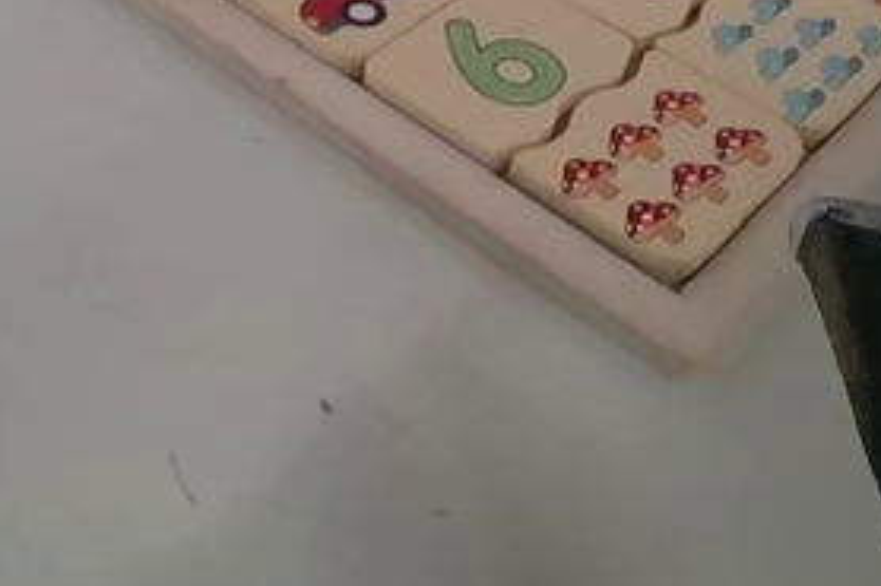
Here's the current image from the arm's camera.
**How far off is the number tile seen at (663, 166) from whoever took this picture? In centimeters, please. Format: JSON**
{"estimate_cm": 17.1}

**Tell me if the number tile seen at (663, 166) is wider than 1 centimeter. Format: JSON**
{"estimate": true}

